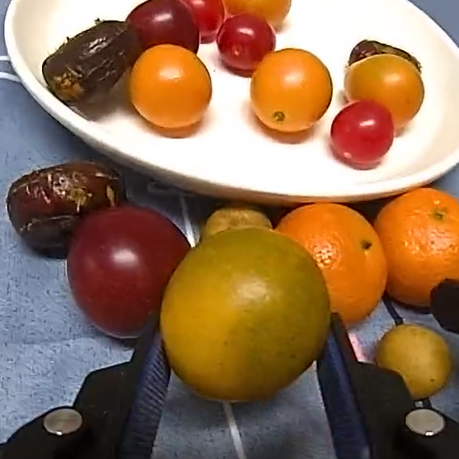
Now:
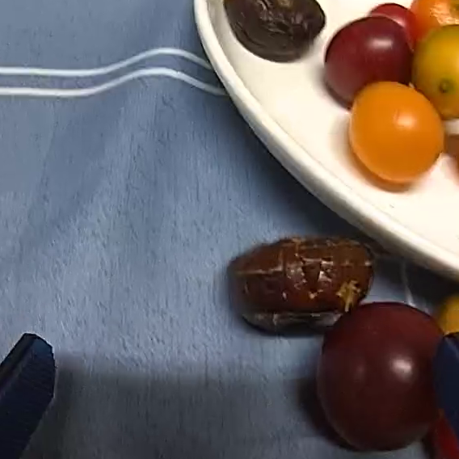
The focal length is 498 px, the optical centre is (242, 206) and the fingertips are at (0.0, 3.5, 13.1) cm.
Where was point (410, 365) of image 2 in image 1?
[136, 255]
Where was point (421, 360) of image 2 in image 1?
[149, 252]
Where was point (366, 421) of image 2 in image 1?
[102, 305]
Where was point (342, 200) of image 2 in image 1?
[109, 146]
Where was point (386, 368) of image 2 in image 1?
[111, 257]
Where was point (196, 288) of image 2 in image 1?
out of view
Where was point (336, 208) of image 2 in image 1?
[110, 154]
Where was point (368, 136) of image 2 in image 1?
[140, 92]
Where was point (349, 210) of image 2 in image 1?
[118, 154]
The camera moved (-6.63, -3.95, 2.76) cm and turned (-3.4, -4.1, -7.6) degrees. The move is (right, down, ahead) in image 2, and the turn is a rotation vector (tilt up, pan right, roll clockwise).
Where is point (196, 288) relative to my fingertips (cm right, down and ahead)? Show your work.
In image 1: out of view, so can't triangulate
Depth: about 15.2 cm
Right of the camera = (x - centre x) * depth / focal length = (196 - 242) * 15.2 / 498 = -1.4 cm
Down from the camera = (y - centre y) * depth / focal length = (288 - 206) * 15.2 / 498 = 2.5 cm
Offset = (right, down, depth) - fingertips = (-1.4, 2.5, 15.2) - (0.0, 3.5, 13.1) = (-1.4, -1.0, 2.1) cm
Is that point where the fingertips would close? no
